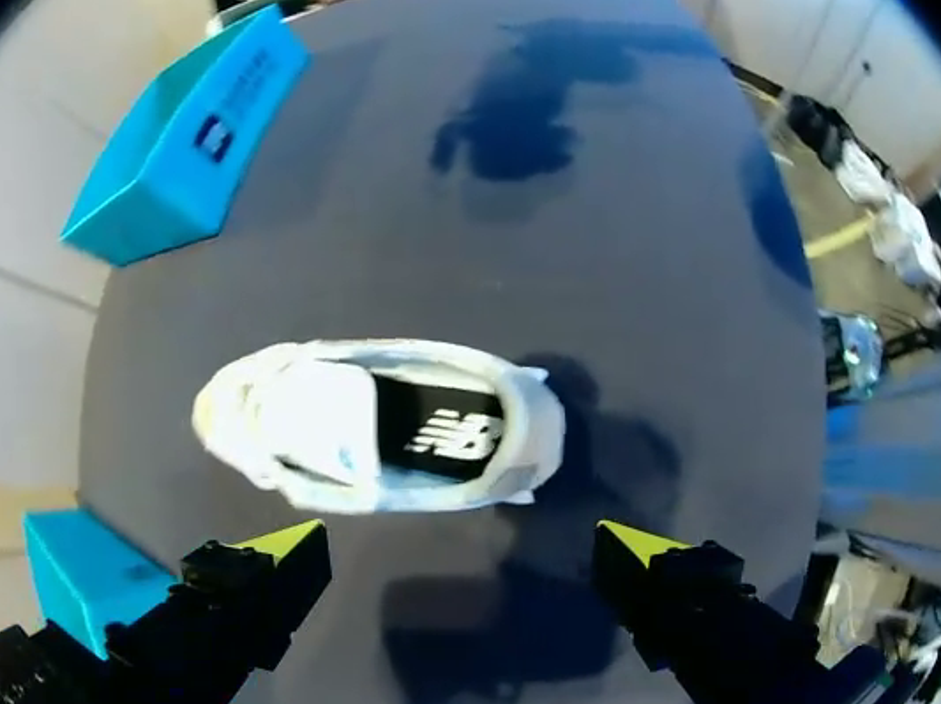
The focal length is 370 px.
[request] Estimate the width of the shoe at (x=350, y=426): is it below 0.06 m?
[reply] nope
[request] To move the black insole at (x=436, y=429) onto the spot where the shoe at (x=350, y=426) is, which way and how far in camera left/right, up/down and forward/back?
[reply] left: 0.040 m / up: 0.007 m / back: 0.051 m
[request] So if the shoe at (x=350, y=426) were to go to where the white tongue at (x=318, y=404) is, what's that move in the camera's left/right, up/down and forward/back?
[reply] left: 0.019 m / up: 0.010 m / forward: 0.005 m
